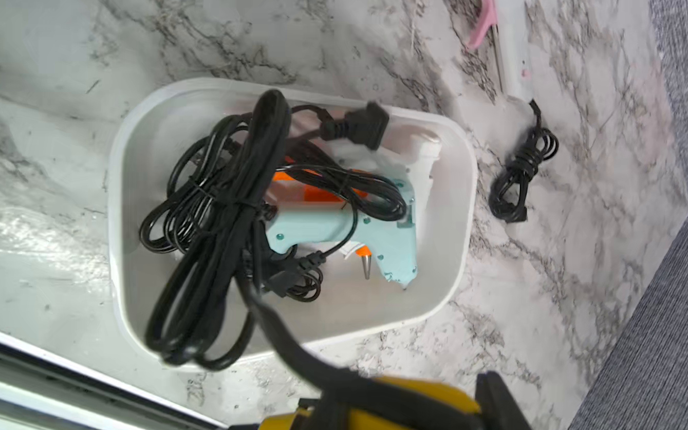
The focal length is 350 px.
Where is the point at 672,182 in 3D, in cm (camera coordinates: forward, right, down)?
(53.8, 61.6, -5.5)

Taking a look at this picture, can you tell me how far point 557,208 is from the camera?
42.5 cm

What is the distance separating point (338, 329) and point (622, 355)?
640 mm

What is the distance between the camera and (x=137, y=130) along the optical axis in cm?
20.0

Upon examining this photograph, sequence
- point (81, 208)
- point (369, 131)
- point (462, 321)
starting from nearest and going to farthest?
point (369, 131) < point (81, 208) < point (462, 321)

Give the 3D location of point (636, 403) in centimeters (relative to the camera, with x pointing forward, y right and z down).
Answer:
(54.2, 51.8, 31.4)

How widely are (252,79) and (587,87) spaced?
0.409 metres

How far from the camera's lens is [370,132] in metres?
0.221

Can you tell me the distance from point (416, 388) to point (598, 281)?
0.594 m

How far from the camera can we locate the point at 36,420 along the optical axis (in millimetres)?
273

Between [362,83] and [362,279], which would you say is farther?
[362,279]

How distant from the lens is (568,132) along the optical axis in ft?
1.306

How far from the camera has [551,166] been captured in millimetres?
401

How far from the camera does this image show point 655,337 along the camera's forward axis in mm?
562

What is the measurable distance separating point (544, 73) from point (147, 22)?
1.243 feet

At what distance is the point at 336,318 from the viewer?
287 millimetres

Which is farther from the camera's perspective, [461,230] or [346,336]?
[461,230]

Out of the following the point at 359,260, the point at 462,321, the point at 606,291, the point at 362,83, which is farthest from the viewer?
the point at 606,291

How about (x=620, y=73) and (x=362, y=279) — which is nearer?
(x=362, y=279)

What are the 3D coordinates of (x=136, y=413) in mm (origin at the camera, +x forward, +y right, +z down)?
(294, -145, 133)

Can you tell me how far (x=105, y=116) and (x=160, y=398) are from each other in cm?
19.4

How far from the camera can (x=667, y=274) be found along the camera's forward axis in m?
0.590

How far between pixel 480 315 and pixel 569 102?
279 millimetres
